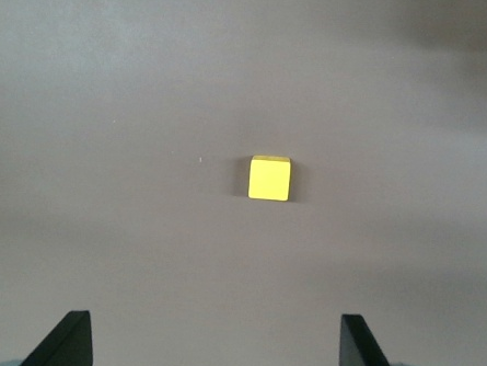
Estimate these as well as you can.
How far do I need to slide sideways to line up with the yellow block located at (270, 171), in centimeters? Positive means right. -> 4.3
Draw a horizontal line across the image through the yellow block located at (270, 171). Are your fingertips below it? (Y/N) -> Y
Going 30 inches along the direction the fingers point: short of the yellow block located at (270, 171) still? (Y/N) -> N
